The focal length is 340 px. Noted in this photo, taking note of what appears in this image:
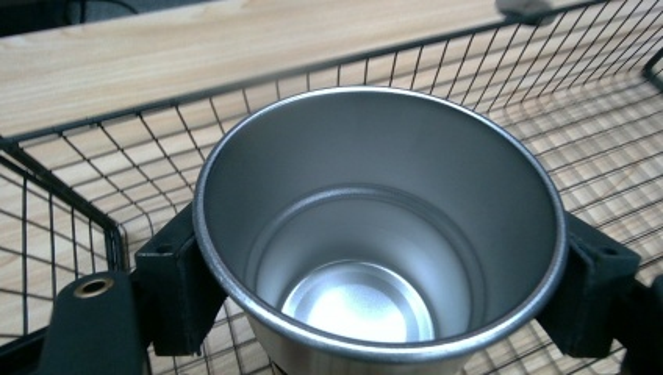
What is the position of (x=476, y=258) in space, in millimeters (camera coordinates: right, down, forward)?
(38, 18, 88)

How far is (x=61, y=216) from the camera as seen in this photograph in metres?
0.18

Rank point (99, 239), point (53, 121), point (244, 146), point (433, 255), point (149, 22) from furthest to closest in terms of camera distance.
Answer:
point (149, 22), point (53, 121), point (99, 239), point (433, 255), point (244, 146)

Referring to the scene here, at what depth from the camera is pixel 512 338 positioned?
6.14 inches

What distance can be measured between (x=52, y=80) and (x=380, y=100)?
24.7cm

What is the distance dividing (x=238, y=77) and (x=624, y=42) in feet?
0.96

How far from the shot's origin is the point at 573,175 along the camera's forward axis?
199mm

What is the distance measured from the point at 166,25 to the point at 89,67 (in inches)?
2.45

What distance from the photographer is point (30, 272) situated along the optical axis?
165 mm

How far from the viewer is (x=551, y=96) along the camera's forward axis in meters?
0.23

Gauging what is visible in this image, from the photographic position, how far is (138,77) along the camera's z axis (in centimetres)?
23.0

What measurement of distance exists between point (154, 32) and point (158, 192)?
14.1 centimetres

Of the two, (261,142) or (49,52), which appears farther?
(49,52)

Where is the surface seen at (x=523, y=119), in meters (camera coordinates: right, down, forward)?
(0.124, -0.044, 0.218)

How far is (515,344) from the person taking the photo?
15.5cm

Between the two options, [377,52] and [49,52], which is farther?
[49,52]

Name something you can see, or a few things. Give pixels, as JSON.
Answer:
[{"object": "steel cup", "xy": [379, 235]}]

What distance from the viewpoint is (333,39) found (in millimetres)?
253
